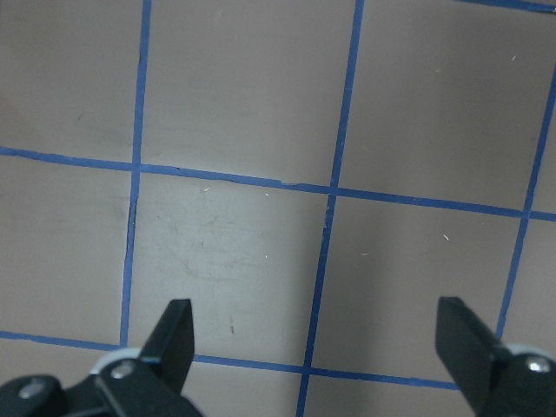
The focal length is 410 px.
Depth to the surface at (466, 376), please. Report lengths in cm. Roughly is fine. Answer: It's about 12 cm away.
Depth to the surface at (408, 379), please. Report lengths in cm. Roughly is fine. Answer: It's about 54 cm away.
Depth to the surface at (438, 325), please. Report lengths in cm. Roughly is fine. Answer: It's about 14 cm away.
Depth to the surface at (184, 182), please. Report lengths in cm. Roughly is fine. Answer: It's about 49 cm away.
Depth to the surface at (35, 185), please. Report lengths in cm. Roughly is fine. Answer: It's about 49 cm away.
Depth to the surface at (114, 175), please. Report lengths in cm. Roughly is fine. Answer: It's about 49 cm away.
